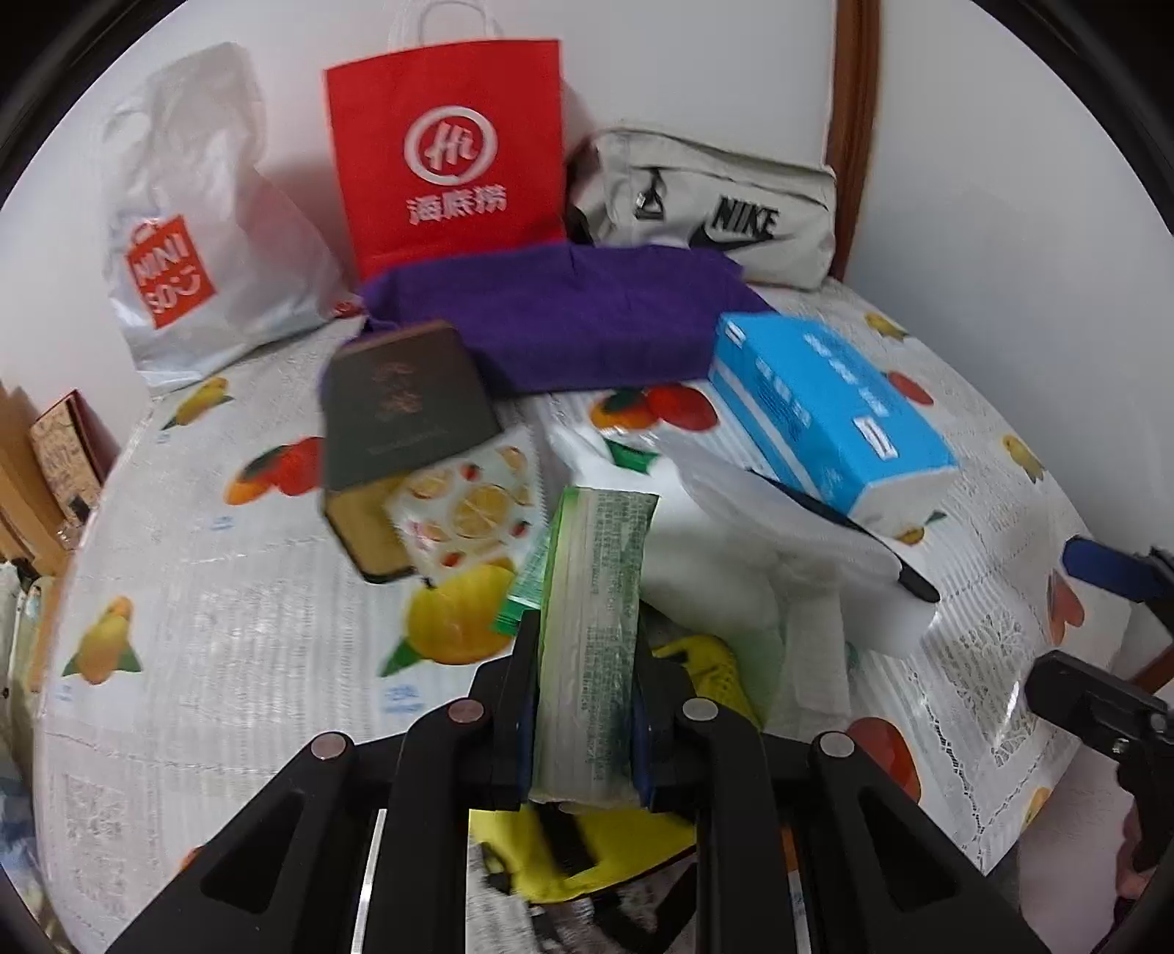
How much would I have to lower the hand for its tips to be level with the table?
To bring its tips level with the table, the hand must descend 4.9 centimetres.
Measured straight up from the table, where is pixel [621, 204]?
Pixel [621, 204] is 7.9 centimetres above the table.
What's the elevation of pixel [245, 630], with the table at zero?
Relative to the table, the height of pixel [245, 630] is 0.0 centimetres.
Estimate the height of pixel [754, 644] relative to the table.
Pixel [754, 644] is 3.0 centimetres above the table.
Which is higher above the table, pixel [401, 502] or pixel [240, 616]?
The one that's higher is pixel [401, 502].
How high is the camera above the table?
The camera is 17.1 centimetres above the table.
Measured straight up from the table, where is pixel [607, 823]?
Pixel [607, 823] is 1.6 centimetres above the table.
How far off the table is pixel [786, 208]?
Measured up from the table, pixel [786, 208] is at 10.0 centimetres.
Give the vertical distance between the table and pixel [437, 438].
Pixel [437, 438] is 6.2 centimetres above the table.
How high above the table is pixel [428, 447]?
Pixel [428, 447] is 6.2 centimetres above the table.
